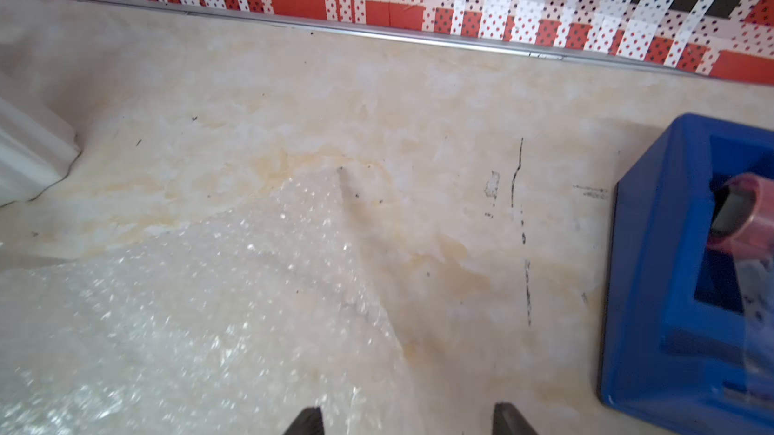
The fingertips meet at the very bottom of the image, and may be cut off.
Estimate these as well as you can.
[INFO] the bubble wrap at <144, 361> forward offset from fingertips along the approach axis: 8 cm
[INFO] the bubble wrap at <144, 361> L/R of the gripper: Left
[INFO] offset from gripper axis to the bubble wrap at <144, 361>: Left 16 cm, down 5 cm
